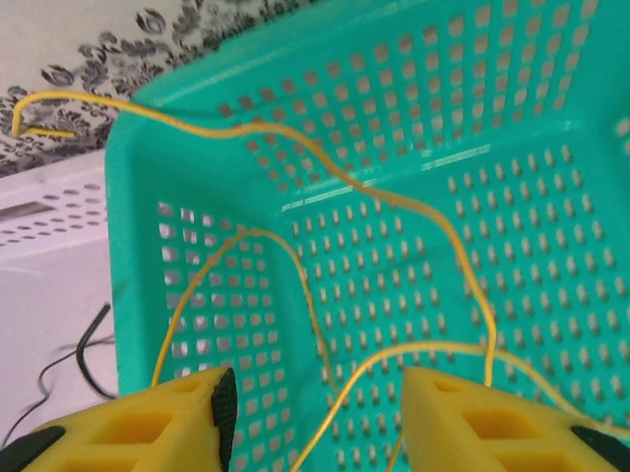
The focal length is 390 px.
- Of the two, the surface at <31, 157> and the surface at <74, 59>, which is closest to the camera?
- Of the two, the surface at <31, 157> and the surface at <74, 59>, the one nearest the camera is the surface at <74, 59>.
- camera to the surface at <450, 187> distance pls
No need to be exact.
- The depth at the surface at <450, 187> is 9 in.
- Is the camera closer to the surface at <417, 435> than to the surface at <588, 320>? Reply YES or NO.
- YES
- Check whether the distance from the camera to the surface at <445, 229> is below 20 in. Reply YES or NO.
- YES
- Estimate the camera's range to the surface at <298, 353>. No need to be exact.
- The surface at <298, 353> lies at roughly 9 in from the camera.
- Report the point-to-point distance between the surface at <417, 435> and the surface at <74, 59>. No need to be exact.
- The real-world distance between the surface at <417, 435> and the surface at <74, 59> is approximately 9 in.
